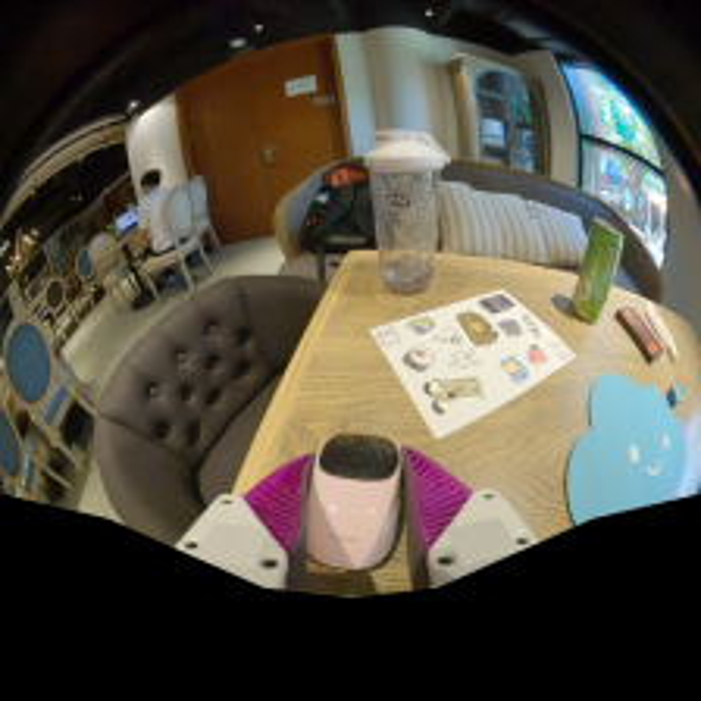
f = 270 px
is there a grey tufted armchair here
Yes
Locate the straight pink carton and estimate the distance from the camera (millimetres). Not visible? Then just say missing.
missing
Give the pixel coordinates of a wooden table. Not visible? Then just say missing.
(361, 370)
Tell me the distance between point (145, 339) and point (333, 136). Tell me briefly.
I'd say 2715 mm.
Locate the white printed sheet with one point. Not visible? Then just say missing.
(474, 352)
